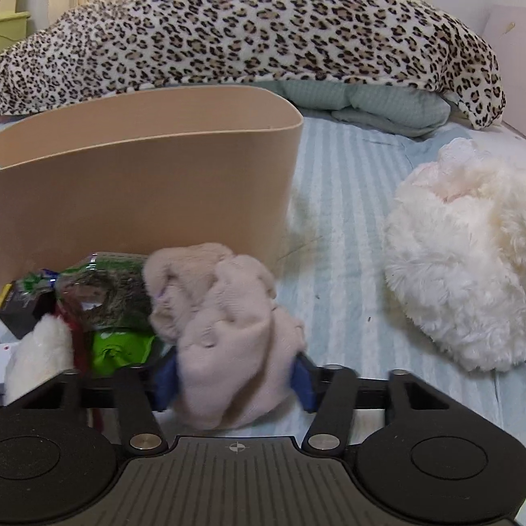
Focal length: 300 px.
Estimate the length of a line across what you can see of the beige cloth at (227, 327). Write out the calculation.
True size ≈ 8.1 cm
Opposite edges: (206, 244), (252, 421)
Size in pixels = sqrt((252 - 206)^2 + (421 - 244)^2) = 183 px
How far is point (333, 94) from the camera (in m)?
0.525
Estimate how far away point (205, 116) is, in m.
0.288
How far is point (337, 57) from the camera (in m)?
0.437
